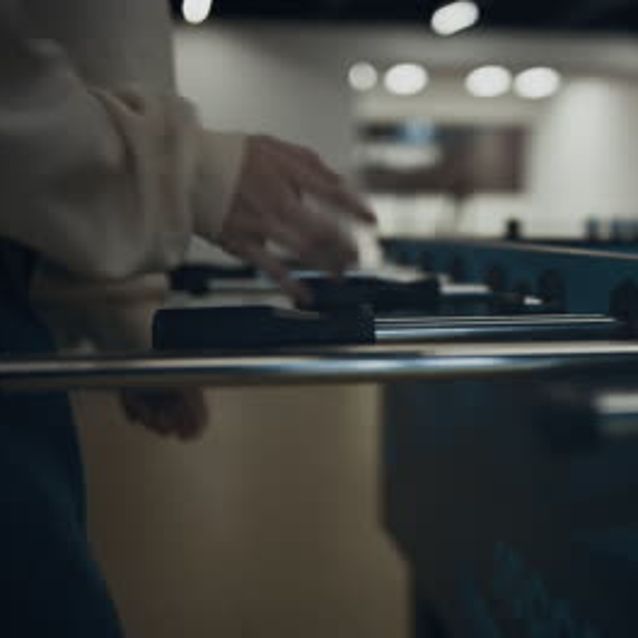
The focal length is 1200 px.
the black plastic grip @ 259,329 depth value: 673 millimetres
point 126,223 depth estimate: 646 millimetres
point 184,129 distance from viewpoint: 657 millimetres
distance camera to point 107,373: 603 millimetres
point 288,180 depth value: 690 millimetres
